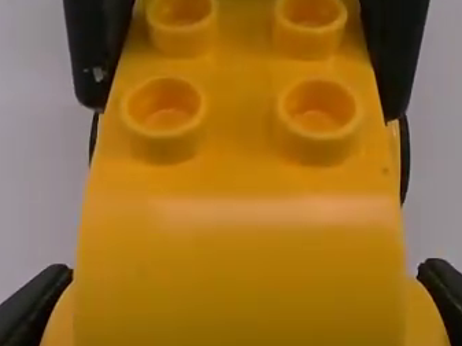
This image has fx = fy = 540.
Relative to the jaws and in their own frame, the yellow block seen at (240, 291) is 0.001 metres left, 0.029 metres up and 0.028 metres back.
